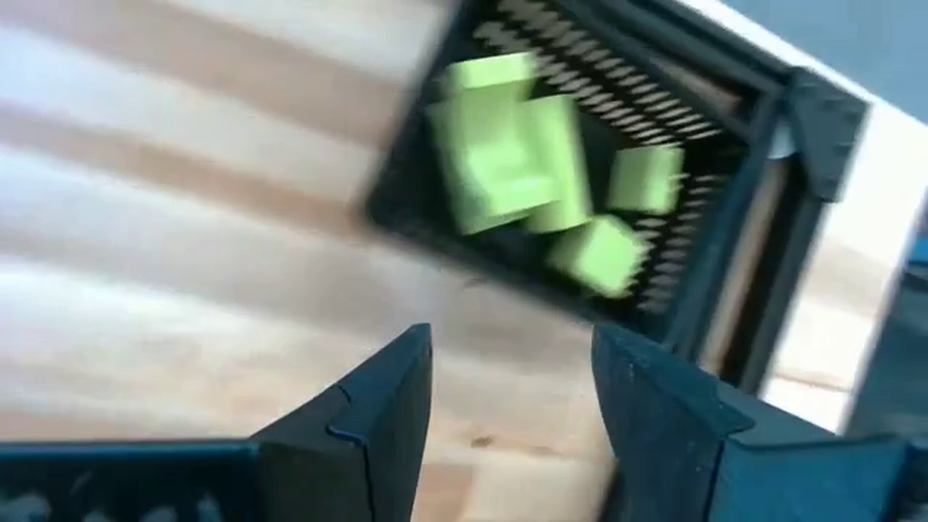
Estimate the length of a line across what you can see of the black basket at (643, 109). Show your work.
Actual size ≈ 11.2 cm
Edges: (517, 285), (632, 38)
Apparent size = √((632 - 517)² + (285 - 38)²) = 272 px
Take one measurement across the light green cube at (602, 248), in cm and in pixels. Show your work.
Actual size ≈ 3.5 cm
Edges: (581, 283), (619, 221)
Apparent size = √((619 - 581)² + (283 - 221)²) = 73 px
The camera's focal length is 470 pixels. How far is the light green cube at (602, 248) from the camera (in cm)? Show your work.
Depth = focal length × actual size / apparent size = 470 × 3.5 / 73 = 22.5 cm
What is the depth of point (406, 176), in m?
0.223
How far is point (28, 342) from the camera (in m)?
0.190
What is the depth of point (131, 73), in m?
0.187
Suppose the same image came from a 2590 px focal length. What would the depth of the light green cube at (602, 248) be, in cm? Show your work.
Depth = focal length × actual size / apparent size = 2590 × 3.5 / 73 = 124.2 cm
